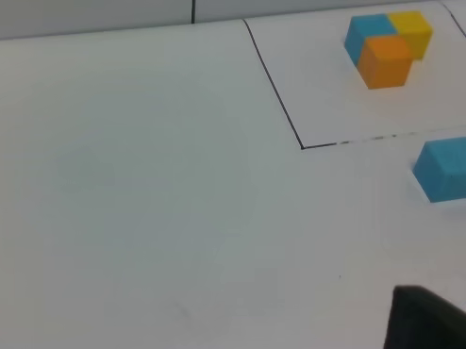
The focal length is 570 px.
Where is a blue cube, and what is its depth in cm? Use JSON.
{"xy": [442, 169], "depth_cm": 48.9}
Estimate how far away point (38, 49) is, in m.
0.67
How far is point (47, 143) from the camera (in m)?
0.57
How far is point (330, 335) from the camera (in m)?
0.43
